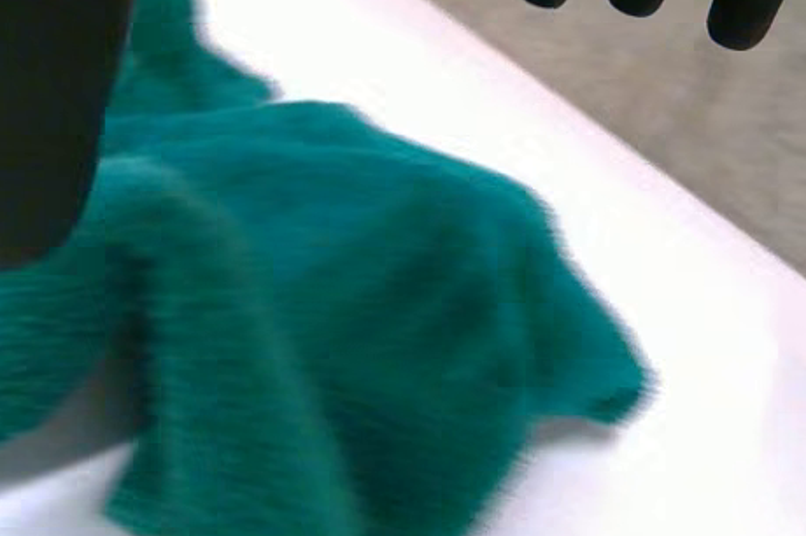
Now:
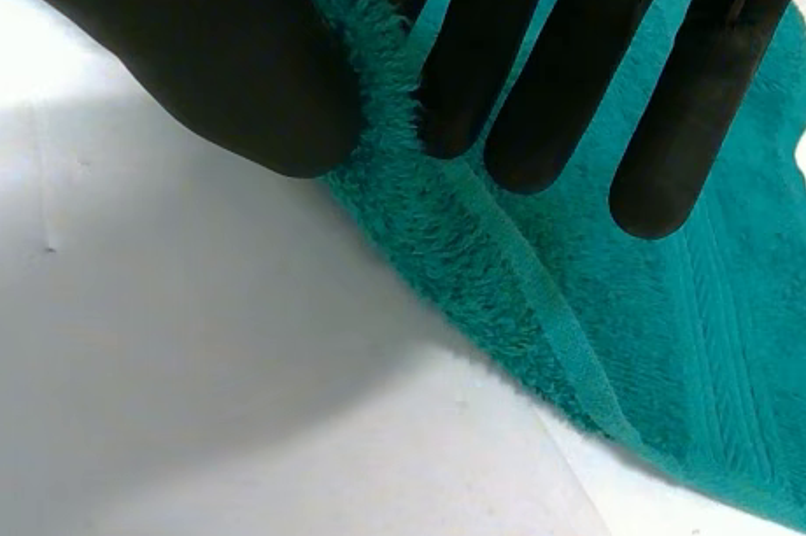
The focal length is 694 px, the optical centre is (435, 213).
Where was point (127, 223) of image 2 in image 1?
out of view
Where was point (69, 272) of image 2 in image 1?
out of view
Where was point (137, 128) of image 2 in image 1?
out of view
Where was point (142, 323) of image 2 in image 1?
out of view
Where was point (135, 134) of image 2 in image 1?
out of view
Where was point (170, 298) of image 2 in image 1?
out of view
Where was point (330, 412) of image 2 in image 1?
out of view
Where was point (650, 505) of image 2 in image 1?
out of view
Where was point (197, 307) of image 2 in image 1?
out of view
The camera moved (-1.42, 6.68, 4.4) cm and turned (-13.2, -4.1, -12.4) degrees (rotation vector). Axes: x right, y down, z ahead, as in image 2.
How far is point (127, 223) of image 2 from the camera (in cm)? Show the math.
Match in image 1: out of view, so can't triangulate
Estimated depth ≈ 13.2 cm
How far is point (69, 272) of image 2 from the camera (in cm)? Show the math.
Match in image 1: out of view, so can't triangulate
Estimated depth ≈ 12.3 cm
